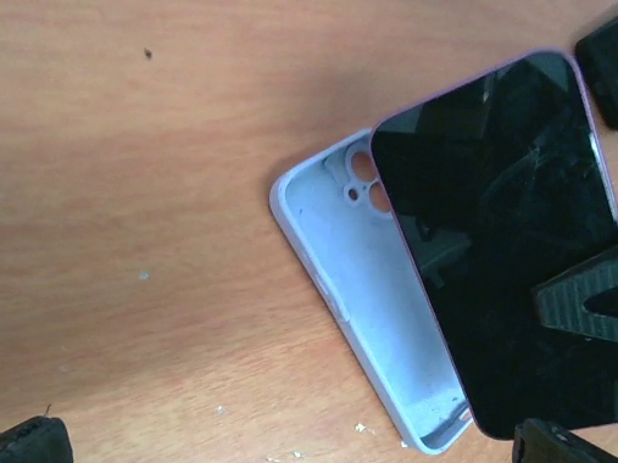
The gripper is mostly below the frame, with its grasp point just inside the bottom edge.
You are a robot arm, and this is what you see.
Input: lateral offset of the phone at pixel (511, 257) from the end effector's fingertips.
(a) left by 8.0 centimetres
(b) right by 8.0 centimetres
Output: (b)
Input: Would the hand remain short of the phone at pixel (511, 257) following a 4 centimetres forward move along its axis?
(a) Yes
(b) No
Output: (a)
